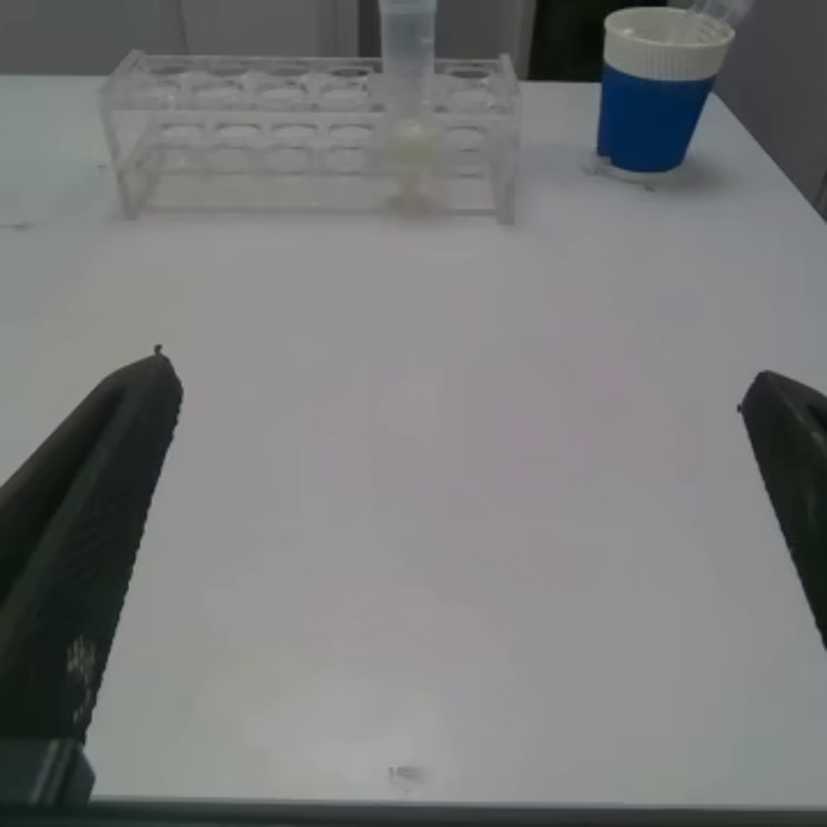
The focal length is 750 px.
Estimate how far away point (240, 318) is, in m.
0.378
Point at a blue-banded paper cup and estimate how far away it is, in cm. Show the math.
Position in the image: (662, 70)
Edges: (603, 91), (706, 97)
Size in the image = √((706 − 603)² + (97 − 91)²) = 103 px
Physical size ≈ 6.2 cm
Depth = focal length × physical size / size in the image = 750 × 6.2 / 103 = 45.1 cm
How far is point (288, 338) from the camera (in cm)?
36.5
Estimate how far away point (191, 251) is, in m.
0.425
